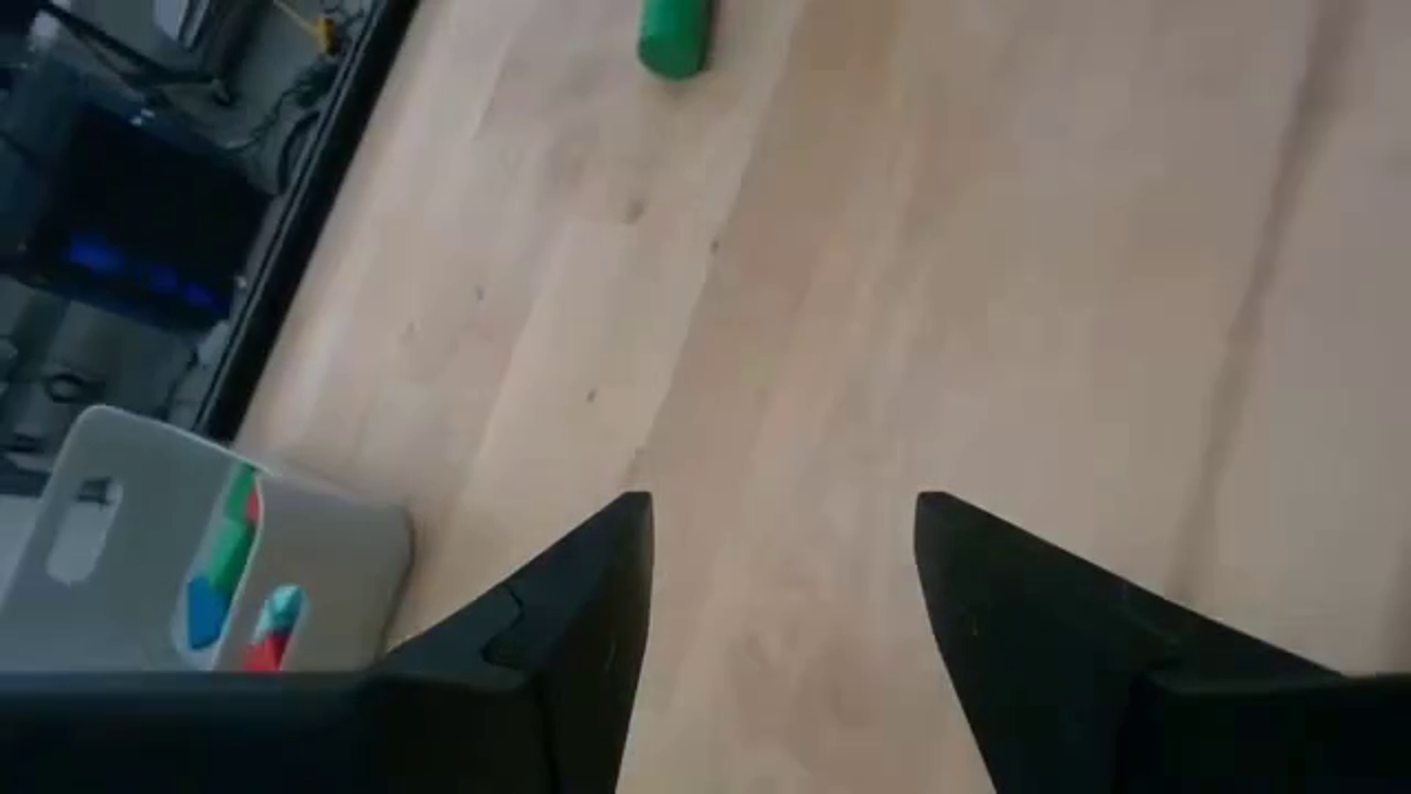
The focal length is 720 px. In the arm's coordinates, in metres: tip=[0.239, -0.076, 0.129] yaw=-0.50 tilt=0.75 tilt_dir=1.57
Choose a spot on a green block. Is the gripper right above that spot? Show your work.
Green block: pixel (228, 559)
Going straight down, the gripper lands at: (926, 578)
Gap right in the picture ≈ -0.352 m
Gap up in the picture ≈ 0.016 m
Picture right, in the arm's axes = (cos(yaw), sin(yaw)) = (cos(-0.50), sin(-0.50)) = (0.878, -0.479)
Picture up, in the arm's axes = (-sin(yaw), cos(yaw)) = (0.479, 0.878)
Move = gap right * picture right + gap up * picture up = -0.352 * (0.878, -0.479) + 0.016 * (0.479, 0.878) = (-0.301, 0.183) m
Goal = tip + move = (0.239, -0.076) + (-0.301, 0.183) = (-0.062, 0.107) m
Distance to move = sqrt((-0.301)^2 + 0.183^2) = 0.352 m
Lined up (within 0.02 m)? 0.352 >= 0.02, so no
